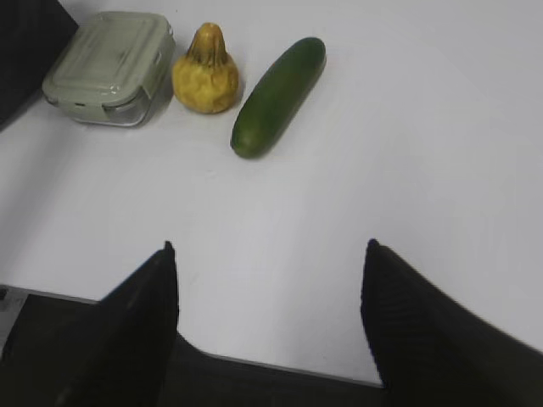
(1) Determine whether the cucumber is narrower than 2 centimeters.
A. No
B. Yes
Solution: A.
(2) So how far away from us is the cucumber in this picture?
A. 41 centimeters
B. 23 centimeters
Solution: A.
